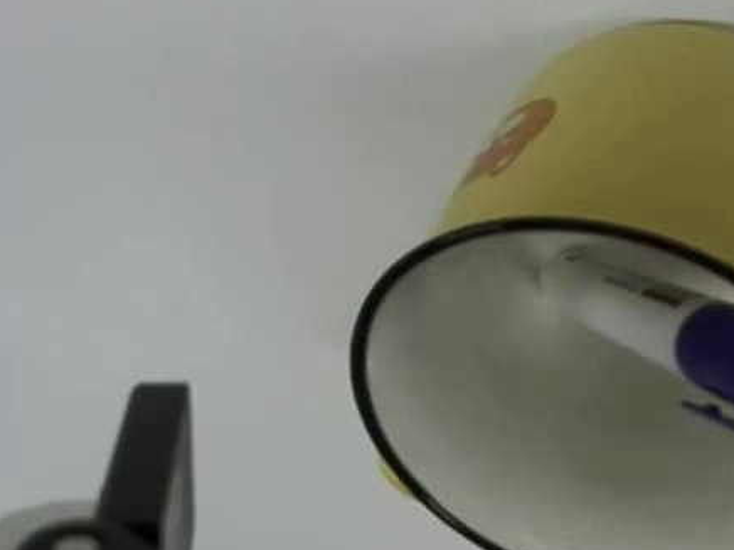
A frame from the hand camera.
pixel <305, 194> distance from the cup at <696, 140> (centimetres): 13.9
the cup at <696, 140> observed depth (centimetres): 23.1
distant one of pixel <246, 263>, pixel <647, 510>: pixel <246, 263>
camera-to-pixel <64, 399> distance (centimetres): 45.6
depth at pixel <167, 429> (centimetres): 14.1
pixel <305, 194> observed depth (centimetres): 34.6
camera depth of pixel <300, 409> (centimetres): 40.6
pixel <347, 295> distance to camera (centimetres): 36.5
